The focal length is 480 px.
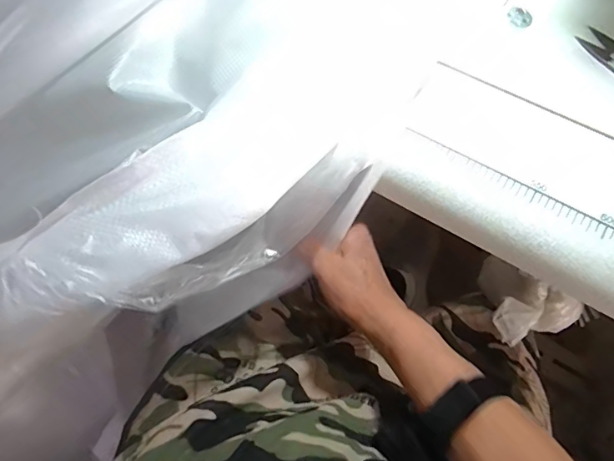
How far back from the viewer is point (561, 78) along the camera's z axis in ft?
1.15

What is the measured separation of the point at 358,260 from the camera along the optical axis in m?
0.37

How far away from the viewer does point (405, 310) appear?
1.163ft

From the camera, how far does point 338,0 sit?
0.35 m

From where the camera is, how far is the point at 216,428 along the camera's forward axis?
0.38 m

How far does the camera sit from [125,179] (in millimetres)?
275

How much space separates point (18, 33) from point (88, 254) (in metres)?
0.19

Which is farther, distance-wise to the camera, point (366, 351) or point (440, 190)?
point (366, 351)

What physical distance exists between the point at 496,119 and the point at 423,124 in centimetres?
5.4

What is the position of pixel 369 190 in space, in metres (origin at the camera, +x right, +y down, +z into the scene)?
(0.047, -0.029, 0.353)

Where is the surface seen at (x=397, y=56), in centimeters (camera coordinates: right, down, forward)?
(6.9, -13.1, 35.7)

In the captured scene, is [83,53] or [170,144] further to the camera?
[83,53]

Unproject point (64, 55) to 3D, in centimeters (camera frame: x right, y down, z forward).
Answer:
(-17.2, -12.5, 34.9)

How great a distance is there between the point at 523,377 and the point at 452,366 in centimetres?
20.0

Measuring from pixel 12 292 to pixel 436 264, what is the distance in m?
0.70

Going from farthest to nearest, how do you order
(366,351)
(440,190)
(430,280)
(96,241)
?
1. (430,280)
2. (366,351)
3. (440,190)
4. (96,241)

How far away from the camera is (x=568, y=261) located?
30.7 centimetres

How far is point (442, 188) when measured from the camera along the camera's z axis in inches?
13.10

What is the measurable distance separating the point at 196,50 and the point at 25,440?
298 mm

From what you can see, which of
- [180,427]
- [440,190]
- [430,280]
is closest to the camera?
[440,190]

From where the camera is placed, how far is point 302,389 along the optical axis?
43.1cm

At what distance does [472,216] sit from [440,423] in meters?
0.14

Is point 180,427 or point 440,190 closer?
point 440,190
